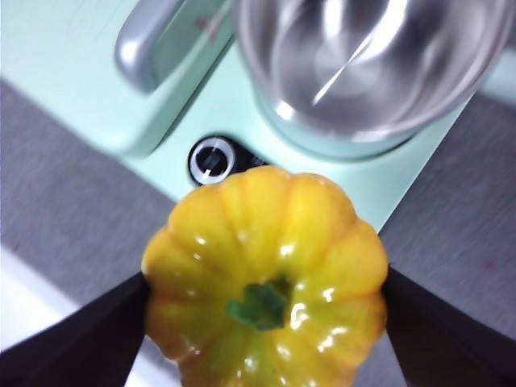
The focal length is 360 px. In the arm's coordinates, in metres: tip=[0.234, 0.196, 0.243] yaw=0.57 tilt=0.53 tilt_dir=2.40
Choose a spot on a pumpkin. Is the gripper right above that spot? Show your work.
Pumpkin: pixel (266, 278)
Going straight down, the gripper lands at: (267, 279)
Gap right in the image ≈ 0.002 m
Gap up in the image ≈ 0.003 m
Image right, in the arm's axes = (cos(yaw), sin(yaw)) = (cos(0.57), sin(0.57)) = (0.842, 0.540)
Image up, in the arm's axes = (-sin(yaw), cos(yaw)) = (-0.540, 0.842)
Move = gap right · image right + gap up · image up = 0.002 · (0.842, 0.540) + 0.003 · (-0.540, 0.842) = (0.000, 0.004) m
Goal = tip + move = (0.234, 0.196) + (0.000, 0.004) = (0.234, 0.200) m
Length of the move = √(0.000² + 0.004²) = 0.004 m
Lined up (within 0.02 m)? 0.004 < 0.02, so yes
